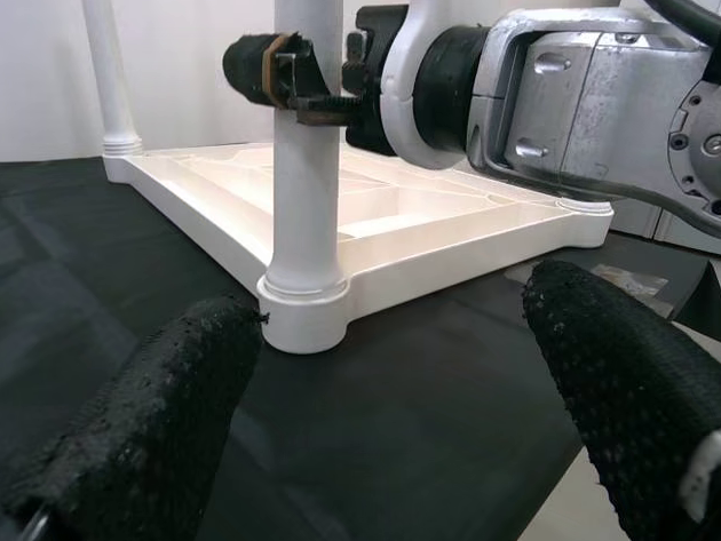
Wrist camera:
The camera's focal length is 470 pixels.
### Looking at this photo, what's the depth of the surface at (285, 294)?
~23.3 centimeters

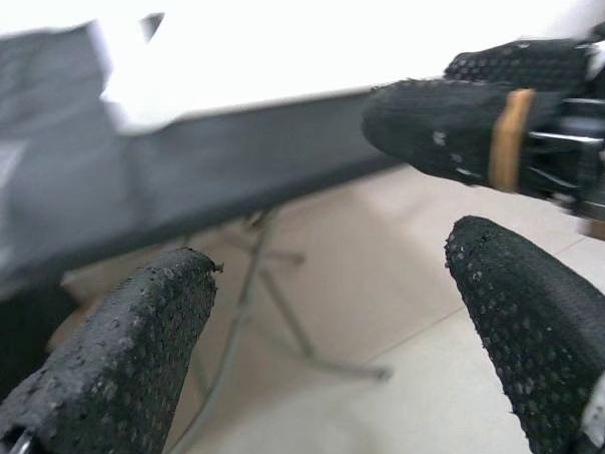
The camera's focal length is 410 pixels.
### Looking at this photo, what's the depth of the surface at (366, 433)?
~80.5 centimeters

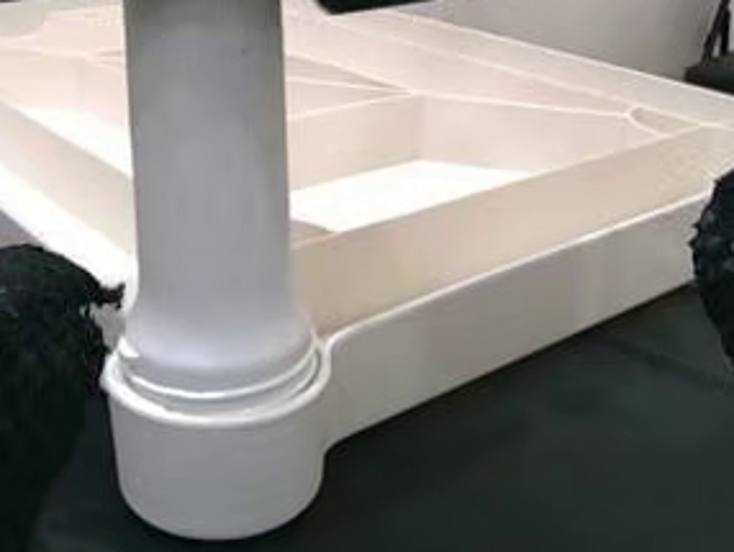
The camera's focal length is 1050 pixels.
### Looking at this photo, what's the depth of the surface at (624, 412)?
~28.8 centimeters

